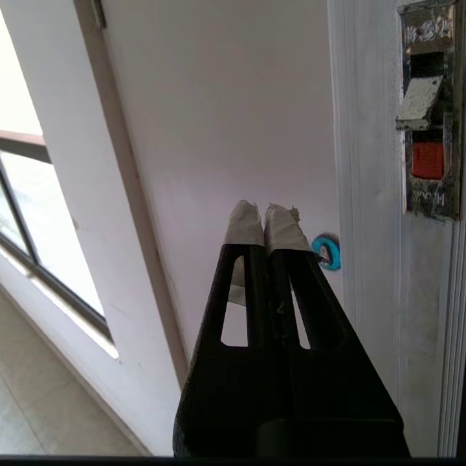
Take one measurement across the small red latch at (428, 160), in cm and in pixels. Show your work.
True span: about 1.5 cm
Endpoints: (428, 142), (428, 179)
Apparent span = 179 - 142 = 37 px
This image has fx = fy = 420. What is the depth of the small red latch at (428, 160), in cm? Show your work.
Distance = focal length * true span / apparent span = 420 * 1.5 / 37 = 17.0 cm
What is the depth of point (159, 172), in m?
0.775
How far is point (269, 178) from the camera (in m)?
0.558
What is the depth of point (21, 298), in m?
2.472
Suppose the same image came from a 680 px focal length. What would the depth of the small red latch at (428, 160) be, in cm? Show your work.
Distance = focal length * true span / apparent span = 680 * 1.5 / 37 = 27.6 cm
